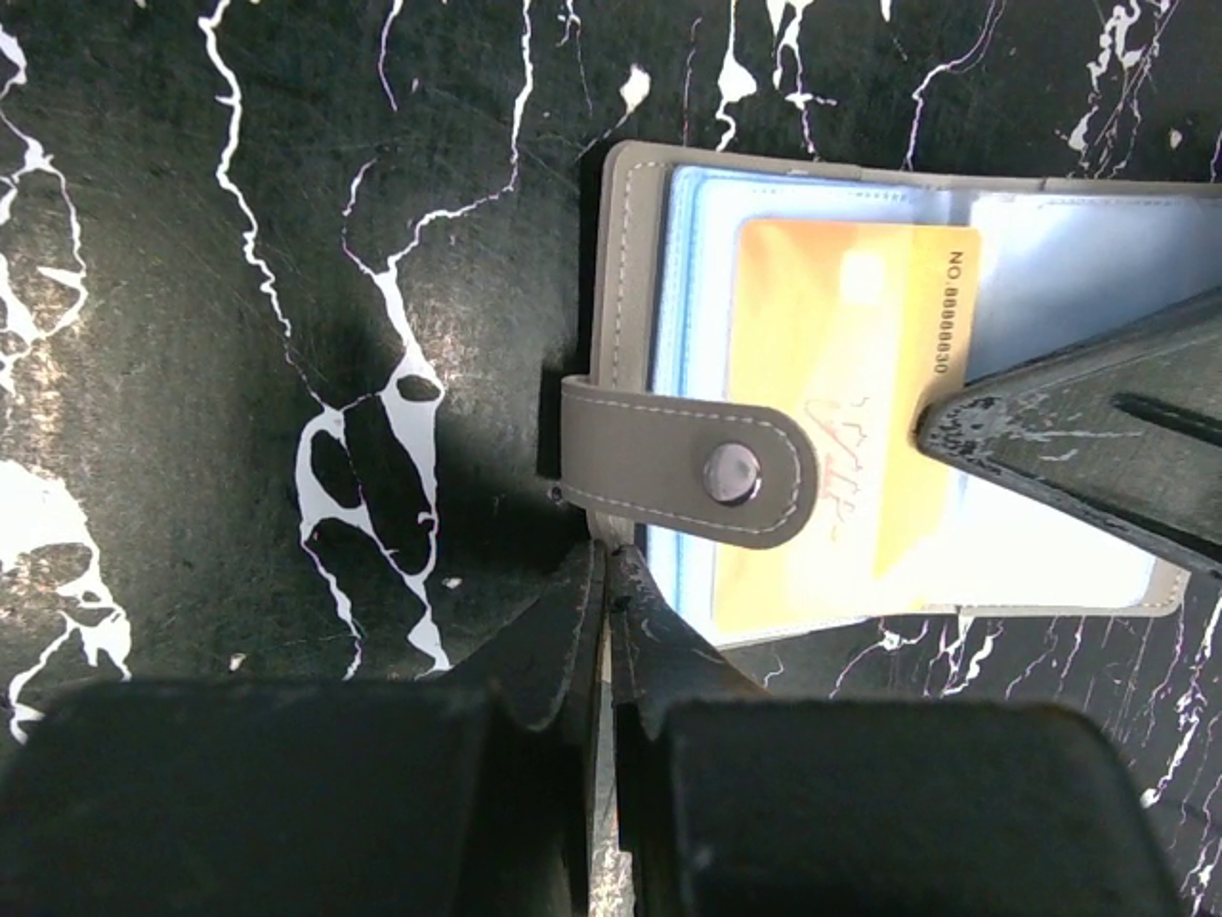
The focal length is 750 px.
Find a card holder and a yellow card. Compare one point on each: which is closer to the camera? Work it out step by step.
Card holder: pixel (638, 444), depth ~ 12.5 cm
Yellow card: pixel (850, 310), depth ~ 14.6 cm
Depths: 12.5 < 14.6
Closer to the camera: card holder
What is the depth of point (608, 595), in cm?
11.7
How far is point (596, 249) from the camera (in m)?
0.136
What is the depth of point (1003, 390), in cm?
14.8
